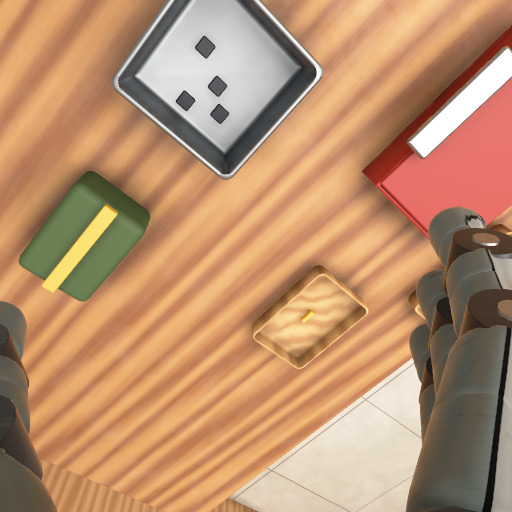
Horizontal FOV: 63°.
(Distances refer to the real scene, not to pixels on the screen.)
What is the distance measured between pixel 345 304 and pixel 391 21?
0.353m

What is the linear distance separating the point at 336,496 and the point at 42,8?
2.349m

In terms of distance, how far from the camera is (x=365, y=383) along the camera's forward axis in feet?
2.226

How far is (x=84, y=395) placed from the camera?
0.647 meters

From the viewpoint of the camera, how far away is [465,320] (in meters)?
0.071

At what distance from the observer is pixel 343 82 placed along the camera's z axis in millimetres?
459

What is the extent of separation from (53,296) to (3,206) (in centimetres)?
13.3

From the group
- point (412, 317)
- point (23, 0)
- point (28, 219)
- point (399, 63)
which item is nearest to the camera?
point (23, 0)

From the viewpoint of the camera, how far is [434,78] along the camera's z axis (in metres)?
0.464

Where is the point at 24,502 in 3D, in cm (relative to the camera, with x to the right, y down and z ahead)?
(-3.5, 3.8, 6.4)

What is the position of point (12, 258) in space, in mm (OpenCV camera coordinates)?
(-309, 3, 529)

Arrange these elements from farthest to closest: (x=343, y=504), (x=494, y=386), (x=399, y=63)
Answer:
(x=343, y=504) > (x=399, y=63) > (x=494, y=386)

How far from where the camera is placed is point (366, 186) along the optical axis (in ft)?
1.699

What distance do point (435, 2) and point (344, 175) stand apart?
19.6 centimetres

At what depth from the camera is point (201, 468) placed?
74.9 centimetres

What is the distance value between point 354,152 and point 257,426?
1.566ft

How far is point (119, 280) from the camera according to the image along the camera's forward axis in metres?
0.556

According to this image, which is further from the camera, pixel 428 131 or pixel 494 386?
pixel 428 131

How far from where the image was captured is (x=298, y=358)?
63.2cm

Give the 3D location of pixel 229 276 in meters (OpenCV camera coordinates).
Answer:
(-0.036, 0.028, 0.565)

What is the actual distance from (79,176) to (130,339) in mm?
244

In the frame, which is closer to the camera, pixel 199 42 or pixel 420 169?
pixel 199 42

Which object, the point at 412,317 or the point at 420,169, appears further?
the point at 412,317
